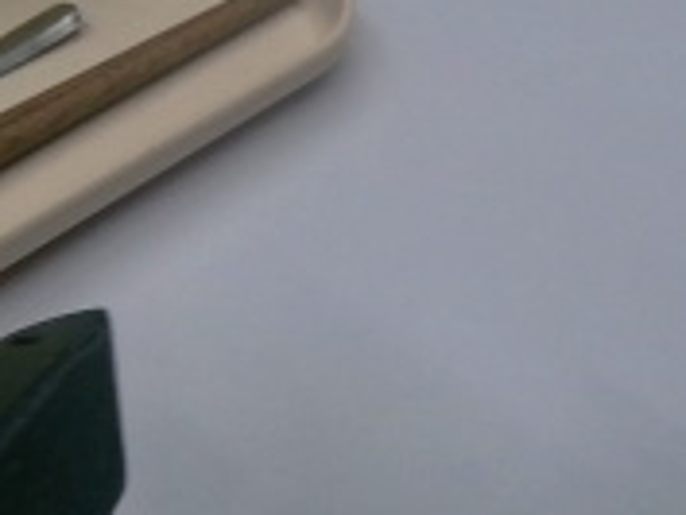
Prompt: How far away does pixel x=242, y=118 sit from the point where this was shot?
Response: 7.3in.

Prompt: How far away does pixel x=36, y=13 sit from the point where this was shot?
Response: 8.5in.

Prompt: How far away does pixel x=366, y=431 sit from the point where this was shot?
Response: 5.5in.

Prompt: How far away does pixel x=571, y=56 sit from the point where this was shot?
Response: 8.8in.

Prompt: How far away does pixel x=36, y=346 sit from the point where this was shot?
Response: 3.4in.

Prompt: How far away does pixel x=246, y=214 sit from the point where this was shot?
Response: 6.8in.

